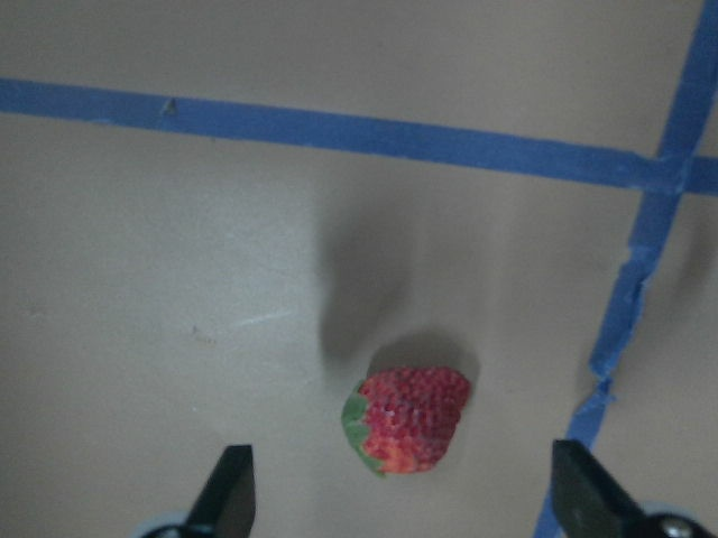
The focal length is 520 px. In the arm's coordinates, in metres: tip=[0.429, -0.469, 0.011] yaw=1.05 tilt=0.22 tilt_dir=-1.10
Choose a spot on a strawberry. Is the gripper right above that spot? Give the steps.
Strawberry: at (402, 414)
Going straight down, the gripper lands at: (400, 458)
Offset right in the picture ~ 0.001 m
Offset up in the picture ~ 0.020 m
Picture right, in the arm's axes = (cos(yaw), sin(yaw)) = (cos(1.05), sin(1.05)) = (0.498, 0.867)
Picture up, in the arm's axes = (-sin(yaw), cos(yaw)) = (-0.867, 0.498)
Move = offset right * picture right + offset up * picture up = 0.001 * (0.498, 0.867) + 0.020 * (-0.867, 0.498) = (-0.017, 0.011) m
Goal = tip + move = (0.429, -0.469) + (-0.017, 0.011) = (0.412, -0.458) m
Length of the move = sqrt((-0.017)**2 + 0.011**2) = 0.02025 m
Lined up (within 0.02 m)? 0.02025 >= 0.02, so no
